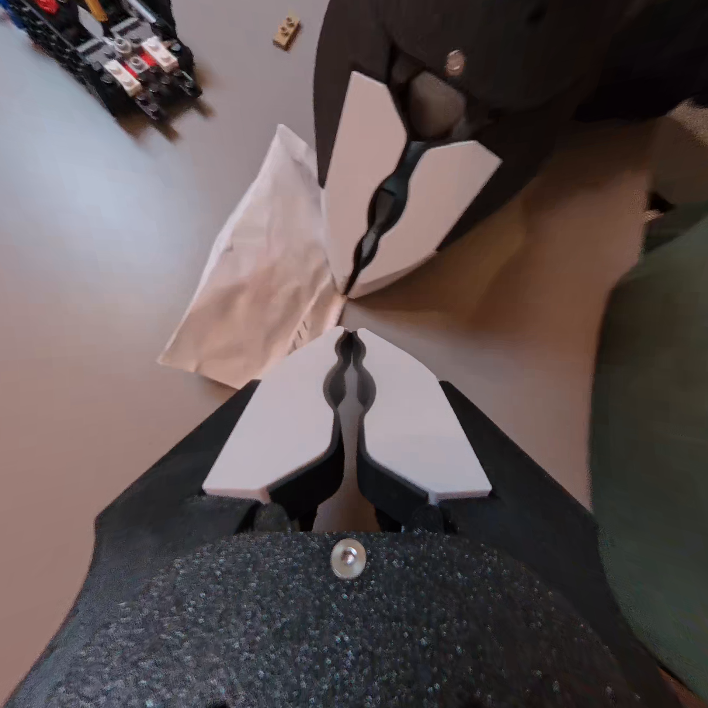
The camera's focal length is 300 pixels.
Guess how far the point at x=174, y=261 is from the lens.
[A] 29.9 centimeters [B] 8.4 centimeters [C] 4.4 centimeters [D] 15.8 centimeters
[D] 15.8 centimeters
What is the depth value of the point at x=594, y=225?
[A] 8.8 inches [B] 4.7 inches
[A] 8.8 inches
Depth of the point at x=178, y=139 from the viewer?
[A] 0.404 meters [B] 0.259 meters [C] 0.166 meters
[C] 0.166 meters
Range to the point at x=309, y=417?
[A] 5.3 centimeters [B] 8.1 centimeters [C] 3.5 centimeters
[B] 8.1 centimeters
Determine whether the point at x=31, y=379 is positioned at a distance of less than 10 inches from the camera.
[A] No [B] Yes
[B] Yes
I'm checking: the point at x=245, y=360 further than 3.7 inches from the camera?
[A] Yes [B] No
[A] Yes
